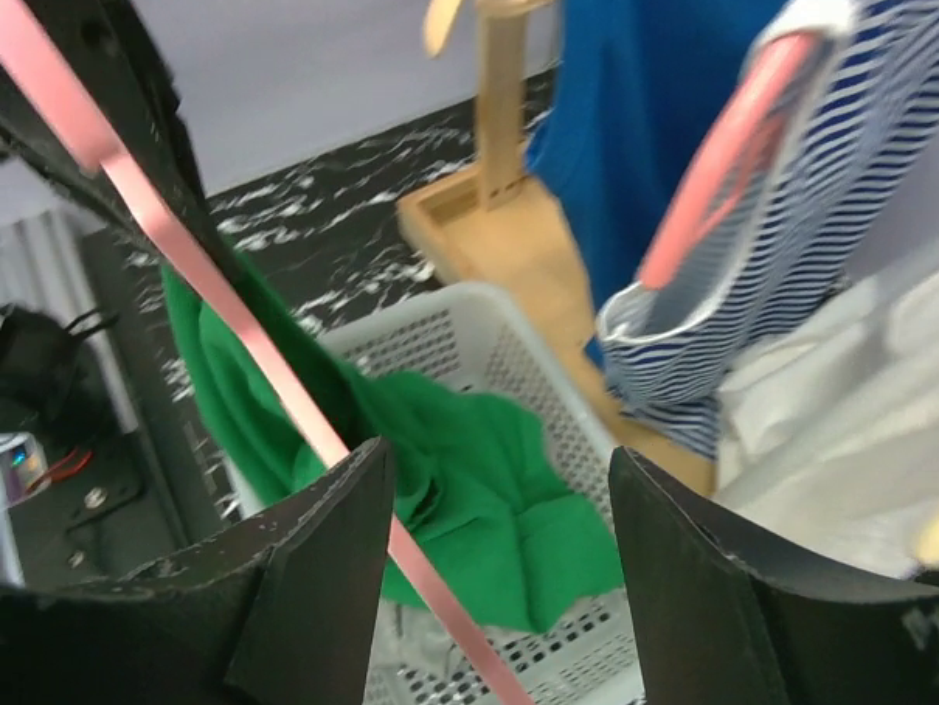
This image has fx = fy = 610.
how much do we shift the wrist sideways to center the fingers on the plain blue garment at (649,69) It's 8.7 centimetres right.
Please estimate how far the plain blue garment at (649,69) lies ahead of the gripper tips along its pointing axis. Roughly 27.5 centimetres.
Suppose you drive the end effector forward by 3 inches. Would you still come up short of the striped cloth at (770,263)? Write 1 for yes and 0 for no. 1
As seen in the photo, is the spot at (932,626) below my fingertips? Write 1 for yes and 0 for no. 1.
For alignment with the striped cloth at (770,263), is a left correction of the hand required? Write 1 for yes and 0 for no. 0
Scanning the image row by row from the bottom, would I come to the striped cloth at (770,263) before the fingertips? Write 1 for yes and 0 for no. 0.
